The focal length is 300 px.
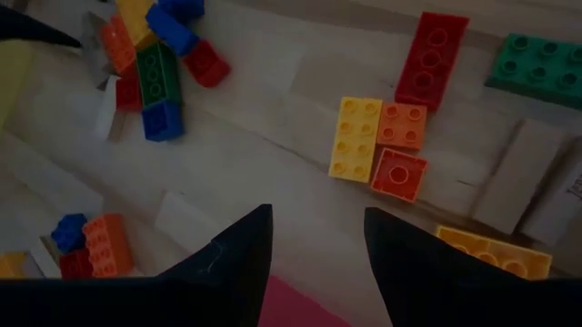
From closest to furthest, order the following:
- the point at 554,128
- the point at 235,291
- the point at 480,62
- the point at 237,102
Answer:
the point at 235,291
the point at 554,128
the point at 480,62
the point at 237,102

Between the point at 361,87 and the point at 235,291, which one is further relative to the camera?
the point at 361,87

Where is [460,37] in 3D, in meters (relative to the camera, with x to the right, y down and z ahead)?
(0.115, -0.089, 0.203)

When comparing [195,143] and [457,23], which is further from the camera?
[195,143]

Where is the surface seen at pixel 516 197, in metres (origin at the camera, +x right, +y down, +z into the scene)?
(0.147, 0.021, 0.194)

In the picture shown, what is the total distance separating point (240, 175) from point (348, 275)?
5.15 inches

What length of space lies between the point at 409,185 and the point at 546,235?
0.084 metres

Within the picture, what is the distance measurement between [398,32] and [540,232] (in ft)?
0.577

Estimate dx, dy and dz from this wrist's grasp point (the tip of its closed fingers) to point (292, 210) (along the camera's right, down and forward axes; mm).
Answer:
(-12, 21, 152)

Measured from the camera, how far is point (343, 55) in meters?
0.255

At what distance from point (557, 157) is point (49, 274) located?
1.641 feet

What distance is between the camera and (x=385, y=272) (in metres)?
0.089

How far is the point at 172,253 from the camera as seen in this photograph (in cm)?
30.2

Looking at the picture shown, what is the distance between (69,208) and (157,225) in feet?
0.460

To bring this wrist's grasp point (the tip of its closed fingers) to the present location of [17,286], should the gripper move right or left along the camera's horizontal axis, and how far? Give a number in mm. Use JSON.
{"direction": "left", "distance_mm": 43}

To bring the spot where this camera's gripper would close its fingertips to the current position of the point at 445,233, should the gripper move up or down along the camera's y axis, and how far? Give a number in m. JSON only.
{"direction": "down", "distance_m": 0.028}

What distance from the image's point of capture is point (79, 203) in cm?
35.4

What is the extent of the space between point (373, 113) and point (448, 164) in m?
0.069

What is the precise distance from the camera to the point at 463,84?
8.75 inches

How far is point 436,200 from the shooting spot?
22.3 cm

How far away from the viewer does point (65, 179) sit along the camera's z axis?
36.5 centimetres

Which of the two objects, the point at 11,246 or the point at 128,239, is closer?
the point at 128,239

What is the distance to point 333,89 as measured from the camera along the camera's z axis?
0.256m

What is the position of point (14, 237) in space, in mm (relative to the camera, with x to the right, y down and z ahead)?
(-374, 96, 393)

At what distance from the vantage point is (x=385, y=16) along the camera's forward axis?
24.5 cm

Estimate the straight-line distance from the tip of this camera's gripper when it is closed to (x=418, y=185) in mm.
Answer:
124

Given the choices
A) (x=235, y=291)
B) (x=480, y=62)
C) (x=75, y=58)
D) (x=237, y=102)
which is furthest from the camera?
(x=75, y=58)
